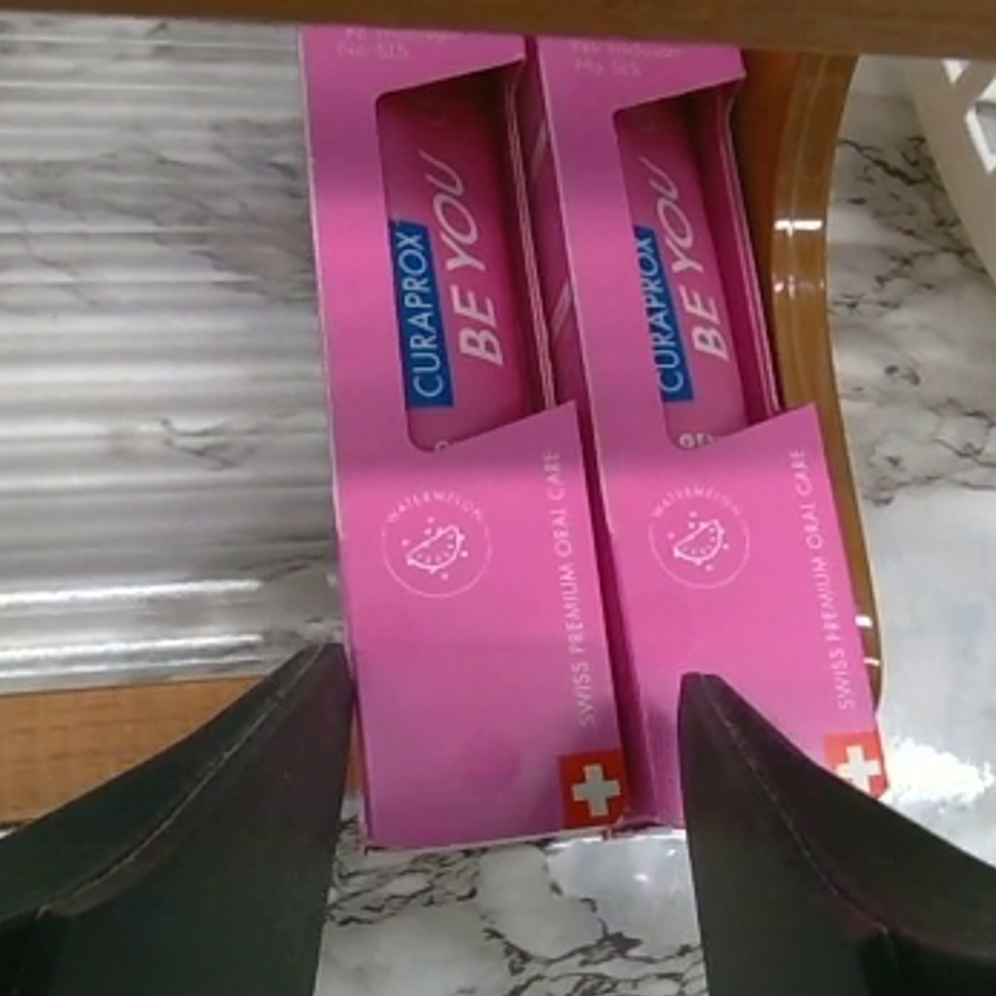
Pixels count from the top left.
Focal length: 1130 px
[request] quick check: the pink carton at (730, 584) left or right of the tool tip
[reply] Right
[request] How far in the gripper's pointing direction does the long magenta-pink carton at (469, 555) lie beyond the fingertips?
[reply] 2.2 centimeters
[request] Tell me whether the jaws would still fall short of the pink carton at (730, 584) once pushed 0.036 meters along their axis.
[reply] No
